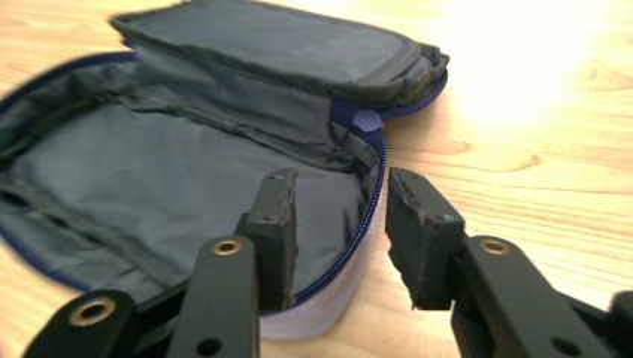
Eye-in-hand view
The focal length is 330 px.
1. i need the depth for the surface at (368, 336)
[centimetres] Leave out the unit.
13.8
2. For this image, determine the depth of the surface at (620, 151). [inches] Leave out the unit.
6.3
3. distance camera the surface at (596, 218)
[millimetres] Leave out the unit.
146
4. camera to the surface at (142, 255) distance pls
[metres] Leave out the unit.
0.158
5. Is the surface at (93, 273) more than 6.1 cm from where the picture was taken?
Yep
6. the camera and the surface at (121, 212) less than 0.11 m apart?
Nope
